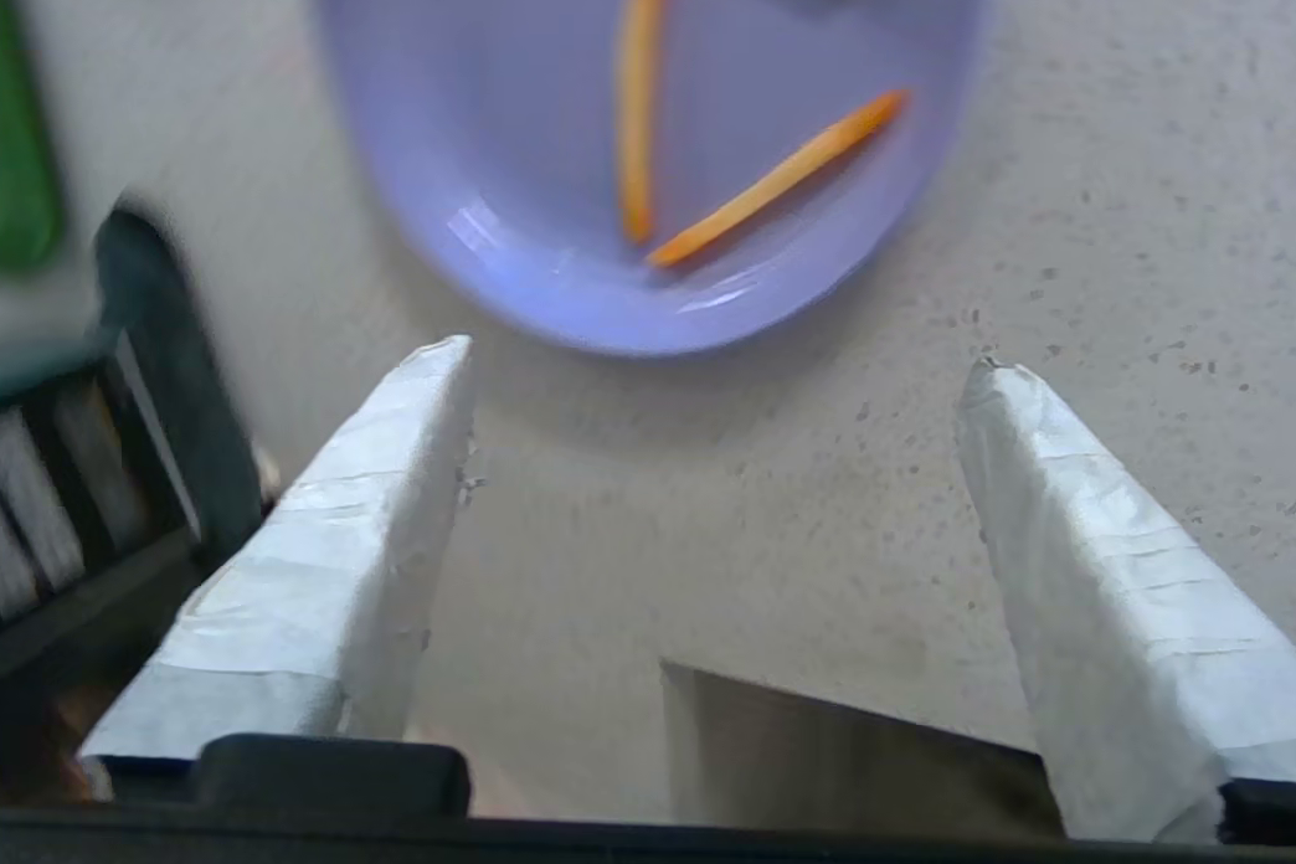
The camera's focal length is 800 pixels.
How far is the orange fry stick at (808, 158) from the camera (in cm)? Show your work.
Real size ~ 8.7 cm
Endpoints: (654, 263), (908, 92)
Apparent size = sqrt((908 - 654)**2 + (263 - 92)**2) = 306 px
Depth = focal length * real size / apparent size = 800 * 8.7 / 306 = 22.7 cm
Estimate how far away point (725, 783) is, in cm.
35.9
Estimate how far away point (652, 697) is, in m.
0.35
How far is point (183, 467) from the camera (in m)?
0.38
